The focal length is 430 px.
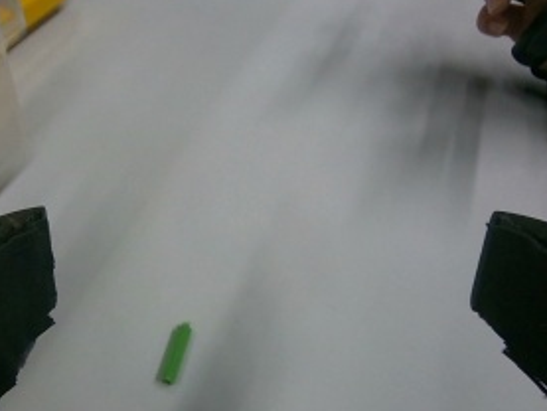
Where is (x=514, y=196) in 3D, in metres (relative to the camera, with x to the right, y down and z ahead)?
(0.151, -0.006, 0.290)

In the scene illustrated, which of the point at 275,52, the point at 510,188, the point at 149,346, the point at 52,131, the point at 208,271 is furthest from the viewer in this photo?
the point at 275,52

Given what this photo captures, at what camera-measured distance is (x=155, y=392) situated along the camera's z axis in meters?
0.17

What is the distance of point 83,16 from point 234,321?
23.6 cm

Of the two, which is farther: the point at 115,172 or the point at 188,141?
the point at 188,141

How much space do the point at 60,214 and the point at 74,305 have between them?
0.158 feet

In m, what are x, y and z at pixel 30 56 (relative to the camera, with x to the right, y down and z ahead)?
(-0.152, -0.094, 0.252)

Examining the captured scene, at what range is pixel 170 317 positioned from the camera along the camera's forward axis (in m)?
0.18

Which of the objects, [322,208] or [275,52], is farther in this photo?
[275,52]

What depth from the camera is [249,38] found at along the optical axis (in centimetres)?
31.8

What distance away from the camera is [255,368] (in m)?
0.18

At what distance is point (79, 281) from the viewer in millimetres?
182

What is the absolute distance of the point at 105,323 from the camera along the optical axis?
0.575 ft

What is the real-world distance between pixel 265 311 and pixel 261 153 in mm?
98

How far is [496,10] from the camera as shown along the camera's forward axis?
0.30 metres

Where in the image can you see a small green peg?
[174, 354]

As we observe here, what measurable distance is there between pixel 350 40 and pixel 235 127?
0.477 ft

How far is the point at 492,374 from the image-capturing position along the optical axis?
213 millimetres
